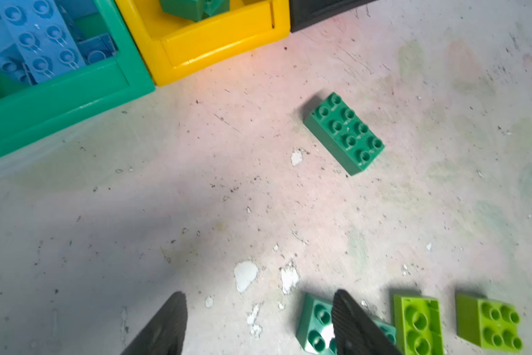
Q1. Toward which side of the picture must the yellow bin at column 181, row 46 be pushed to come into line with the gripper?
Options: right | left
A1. right

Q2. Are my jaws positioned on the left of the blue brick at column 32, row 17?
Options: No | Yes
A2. No

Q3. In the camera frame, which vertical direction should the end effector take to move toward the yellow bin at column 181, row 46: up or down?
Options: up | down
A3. up

